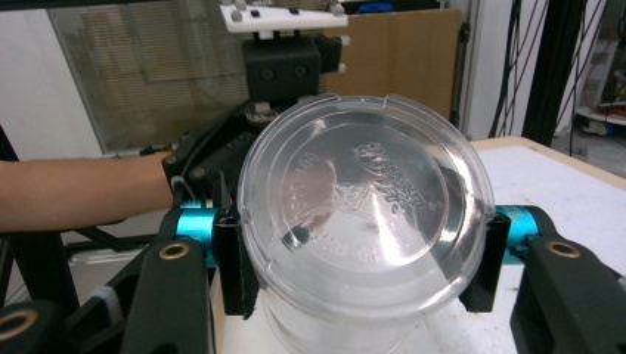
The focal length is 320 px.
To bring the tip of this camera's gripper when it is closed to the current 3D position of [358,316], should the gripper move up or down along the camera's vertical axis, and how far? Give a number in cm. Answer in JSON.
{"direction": "down", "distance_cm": 2.7}

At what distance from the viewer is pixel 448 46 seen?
1730mm

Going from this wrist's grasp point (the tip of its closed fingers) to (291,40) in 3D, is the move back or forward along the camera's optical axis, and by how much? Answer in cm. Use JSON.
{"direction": "forward", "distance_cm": 7.3}

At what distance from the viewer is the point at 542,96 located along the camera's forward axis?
116.4 centimetres

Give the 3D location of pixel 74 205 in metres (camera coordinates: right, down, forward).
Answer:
(-0.220, 0.027, 0.295)

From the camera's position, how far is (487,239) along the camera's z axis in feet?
0.286

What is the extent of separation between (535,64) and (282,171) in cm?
140.1

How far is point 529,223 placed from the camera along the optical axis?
89mm

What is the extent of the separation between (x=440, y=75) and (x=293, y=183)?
6.366ft

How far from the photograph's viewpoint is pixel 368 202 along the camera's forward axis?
0.291 ft

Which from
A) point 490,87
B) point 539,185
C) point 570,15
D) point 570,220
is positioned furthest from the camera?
point 490,87

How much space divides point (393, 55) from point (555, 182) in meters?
1.417

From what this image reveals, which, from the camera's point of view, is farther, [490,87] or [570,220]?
[490,87]

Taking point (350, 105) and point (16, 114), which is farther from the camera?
point (16, 114)

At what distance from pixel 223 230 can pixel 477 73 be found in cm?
200.3

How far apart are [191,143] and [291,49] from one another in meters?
0.077

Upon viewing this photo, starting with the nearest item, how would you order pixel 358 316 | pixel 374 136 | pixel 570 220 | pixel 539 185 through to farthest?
pixel 358 316 < pixel 374 136 < pixel 570 220 < pixel 539 185

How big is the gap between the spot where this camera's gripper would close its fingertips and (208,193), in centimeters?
6.5

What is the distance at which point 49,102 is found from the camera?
2064mm

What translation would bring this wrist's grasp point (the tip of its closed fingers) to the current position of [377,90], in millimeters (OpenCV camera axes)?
(348, -482, 1662)

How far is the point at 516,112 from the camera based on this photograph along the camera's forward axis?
122.9cm

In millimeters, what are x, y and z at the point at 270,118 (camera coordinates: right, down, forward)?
(-24, -33, 183)

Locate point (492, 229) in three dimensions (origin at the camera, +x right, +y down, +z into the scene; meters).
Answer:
(0.049, 0.014, 0.087)

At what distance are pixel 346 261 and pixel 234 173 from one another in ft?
0.304

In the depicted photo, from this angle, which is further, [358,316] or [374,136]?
[374,136]

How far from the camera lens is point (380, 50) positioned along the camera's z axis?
1673 millimetres

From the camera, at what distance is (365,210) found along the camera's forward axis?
88 millimetres
